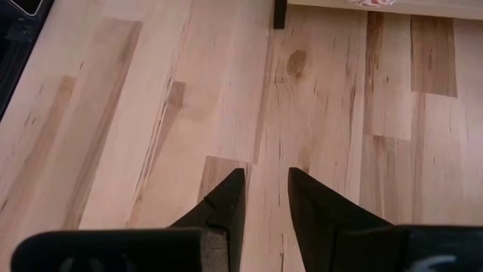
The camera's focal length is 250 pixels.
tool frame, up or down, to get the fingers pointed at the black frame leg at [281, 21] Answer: up
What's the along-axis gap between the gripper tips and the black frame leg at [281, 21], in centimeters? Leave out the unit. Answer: 16.9
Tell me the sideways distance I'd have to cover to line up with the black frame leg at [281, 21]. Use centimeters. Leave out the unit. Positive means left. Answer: -2.4
